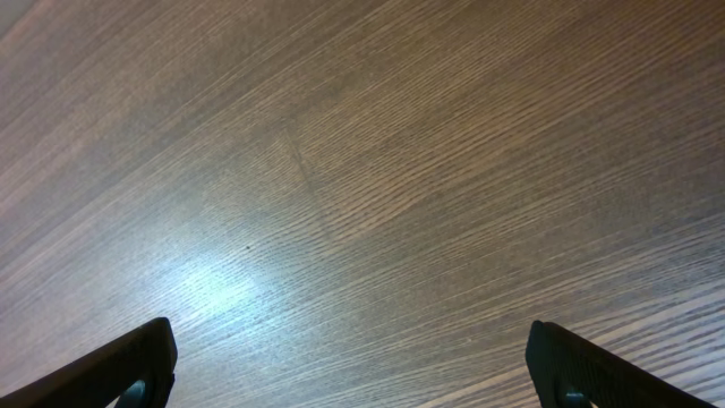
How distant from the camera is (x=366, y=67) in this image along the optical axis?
26.7cm

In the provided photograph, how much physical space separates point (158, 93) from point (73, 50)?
124 millimetres

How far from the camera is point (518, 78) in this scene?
235mm

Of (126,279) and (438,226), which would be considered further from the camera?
(126,279)

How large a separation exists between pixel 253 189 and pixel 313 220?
5.8cm

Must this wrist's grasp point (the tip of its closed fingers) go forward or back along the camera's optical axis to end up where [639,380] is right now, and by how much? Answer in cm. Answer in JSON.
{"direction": "back", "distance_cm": 3.2}

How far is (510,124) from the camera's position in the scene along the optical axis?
23.5 centimetres

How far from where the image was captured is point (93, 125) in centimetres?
35.0

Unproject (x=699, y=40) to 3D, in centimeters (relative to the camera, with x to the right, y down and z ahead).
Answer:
(19.2, -9.2, 20.6)

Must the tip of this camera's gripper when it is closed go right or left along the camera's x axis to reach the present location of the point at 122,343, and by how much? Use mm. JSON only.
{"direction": "left", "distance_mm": 48}

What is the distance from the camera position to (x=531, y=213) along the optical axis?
22.9 cm

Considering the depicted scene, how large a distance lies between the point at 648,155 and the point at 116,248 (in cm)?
41.5

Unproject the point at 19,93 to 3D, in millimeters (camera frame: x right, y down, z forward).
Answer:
(-359, -116, 385)

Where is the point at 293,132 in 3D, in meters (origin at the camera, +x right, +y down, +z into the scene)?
(-0.050, -0.054, 0.283)

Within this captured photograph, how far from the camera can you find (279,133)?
28.7 centimetres

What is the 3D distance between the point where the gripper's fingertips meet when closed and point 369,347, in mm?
175

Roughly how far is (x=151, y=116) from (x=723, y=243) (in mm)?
419

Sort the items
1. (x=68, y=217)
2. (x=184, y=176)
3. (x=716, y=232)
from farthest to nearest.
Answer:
1. (x=68, y=217)
2. (x=184, y=176)
3. (x=716, y=232)

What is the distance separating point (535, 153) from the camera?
230 mm

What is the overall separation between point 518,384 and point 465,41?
225 millimetres

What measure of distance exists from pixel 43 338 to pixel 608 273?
19.20 inches

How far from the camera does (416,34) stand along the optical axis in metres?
0.26

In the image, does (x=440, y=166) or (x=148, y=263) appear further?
(x=148, y=263)

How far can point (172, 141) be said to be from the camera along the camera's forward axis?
12.55 inches

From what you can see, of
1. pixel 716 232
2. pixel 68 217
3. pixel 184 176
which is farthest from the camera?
pixel 68 217

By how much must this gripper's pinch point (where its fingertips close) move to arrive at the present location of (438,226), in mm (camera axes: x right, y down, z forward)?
(53, -19, 151)
